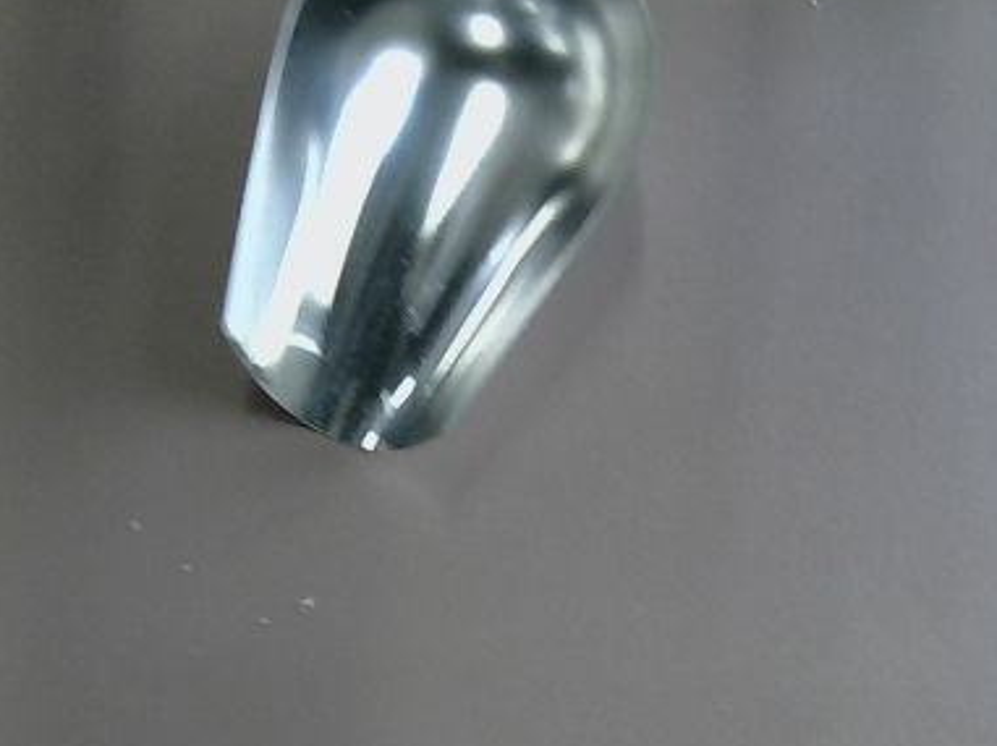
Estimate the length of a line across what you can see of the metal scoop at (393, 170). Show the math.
Actual span ~ 9.1 cm
Edges: (254, 143), (596, 211)
Apparent span = sqrt((596 - 254)**2 + (211 - 143)**2) = 349 px
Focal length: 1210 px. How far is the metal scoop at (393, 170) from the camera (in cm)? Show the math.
Distance from the camera = focal length * actual span / apparent span = 1210 * 9.1 / 349 = 31.6 cm
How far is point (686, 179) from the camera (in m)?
0.347
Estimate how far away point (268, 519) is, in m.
0.339
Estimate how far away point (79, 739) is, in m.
0.334
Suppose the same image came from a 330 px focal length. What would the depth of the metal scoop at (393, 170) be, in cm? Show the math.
Distance from the camera = focal length * actual span / apparent span = 330 * 9.1 / 349 = 8.6 cm
